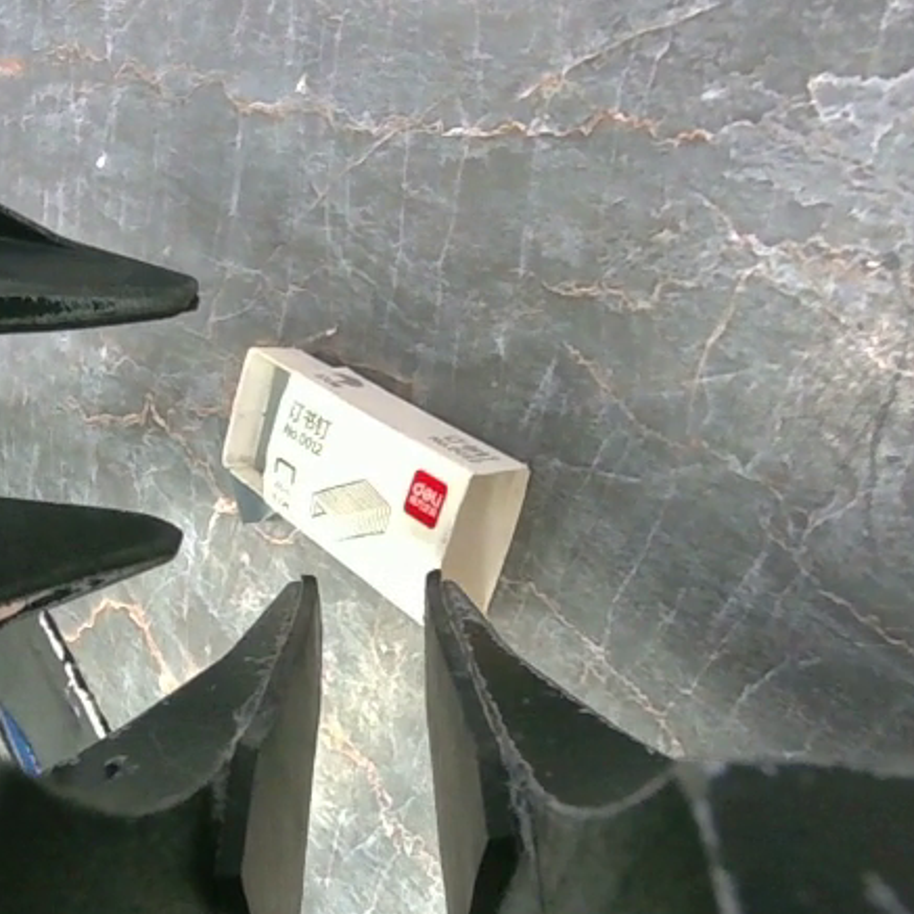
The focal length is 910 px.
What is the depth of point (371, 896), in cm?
20.2
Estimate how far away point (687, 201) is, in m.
0.13
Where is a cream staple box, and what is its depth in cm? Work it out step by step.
Location: (381, 482)
Edge pixels: (328, 551), (408, 404)
Size in pixels = √((408 - 328)² + (551 - 404)²) = 167 px
Physical size ≈ 3.2 cm
Depth = focal length × physical size / size in pixels = 910 × 3.2 / 167 = 17.4 cm
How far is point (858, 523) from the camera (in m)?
0.12
